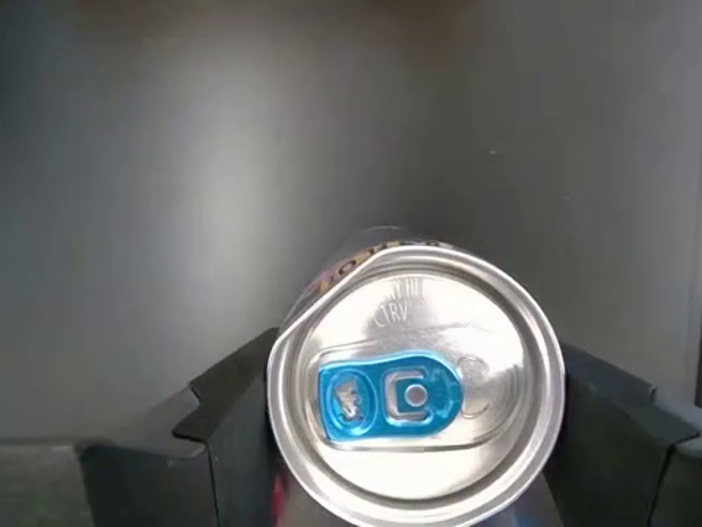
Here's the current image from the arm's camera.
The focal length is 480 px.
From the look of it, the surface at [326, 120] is 0.22 metres from the camera.
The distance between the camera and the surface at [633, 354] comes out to 0.22 metres.
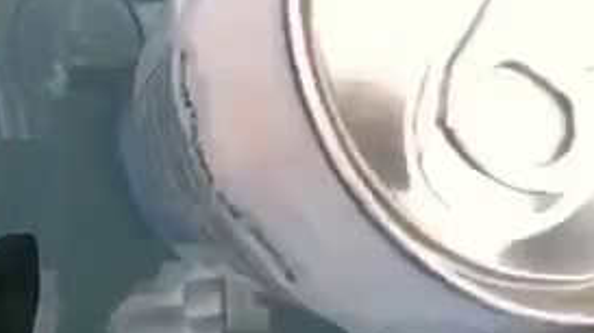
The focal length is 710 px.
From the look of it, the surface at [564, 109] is 0.07 metres from the camera.
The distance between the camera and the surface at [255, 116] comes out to 0.06 metres.
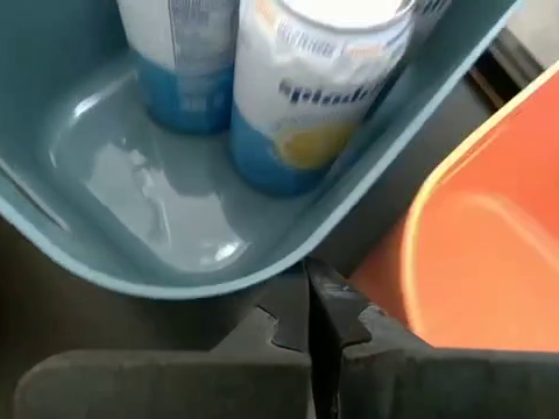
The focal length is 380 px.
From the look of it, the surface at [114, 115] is 0.23 metres from the camera.
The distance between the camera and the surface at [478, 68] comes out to 0.30 metres.
